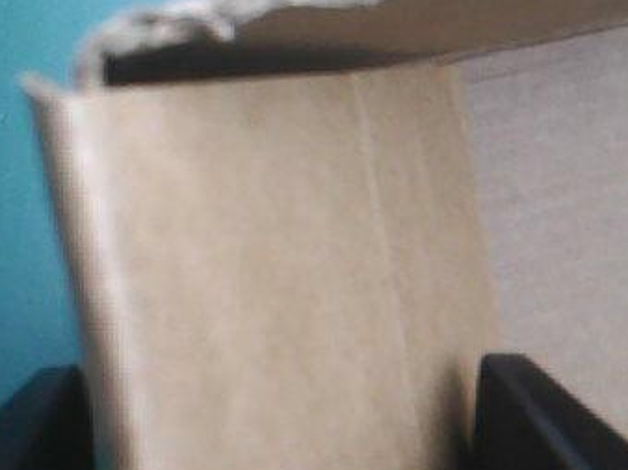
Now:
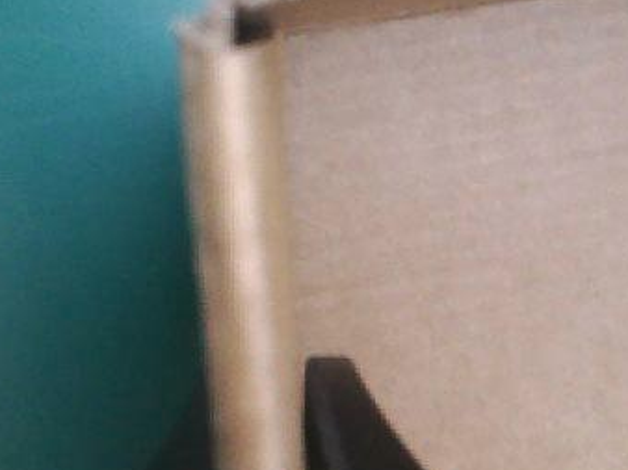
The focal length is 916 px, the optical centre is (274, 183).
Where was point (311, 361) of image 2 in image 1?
on the gripper
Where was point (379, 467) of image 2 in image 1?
on the gripper
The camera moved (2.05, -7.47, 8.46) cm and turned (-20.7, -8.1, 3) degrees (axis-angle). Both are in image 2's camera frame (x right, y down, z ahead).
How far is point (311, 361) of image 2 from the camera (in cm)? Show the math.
Match in image 1: it moves with the camera, so can't triangulate
Depth by eye ≈ 11.4 cm
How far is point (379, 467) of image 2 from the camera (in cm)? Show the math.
Match in image 1: it moves with the camera, so can't triangulate
Depth by eye ≈ 8.8 cm
